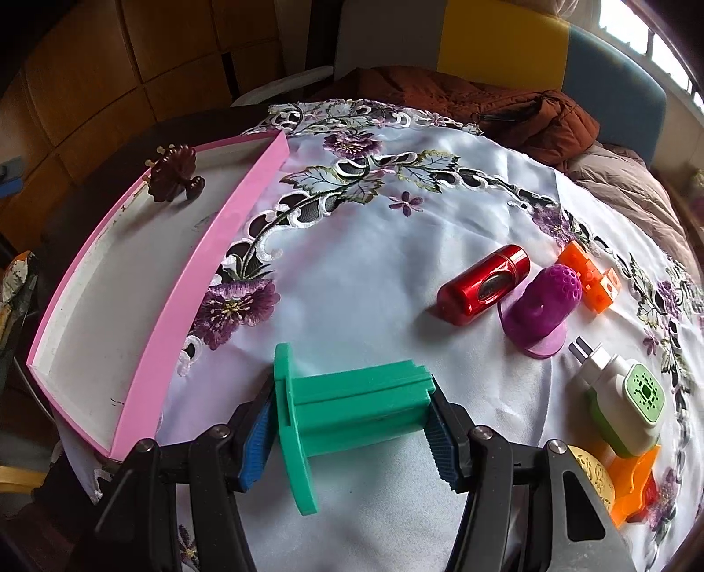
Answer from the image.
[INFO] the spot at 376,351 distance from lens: 137 millimetres
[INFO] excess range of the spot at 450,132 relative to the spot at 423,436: 154 millimetres
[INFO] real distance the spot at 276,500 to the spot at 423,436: 76 millimetres
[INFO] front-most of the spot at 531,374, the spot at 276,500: the spot at 276,500
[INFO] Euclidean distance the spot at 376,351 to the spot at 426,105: 528 millimetres
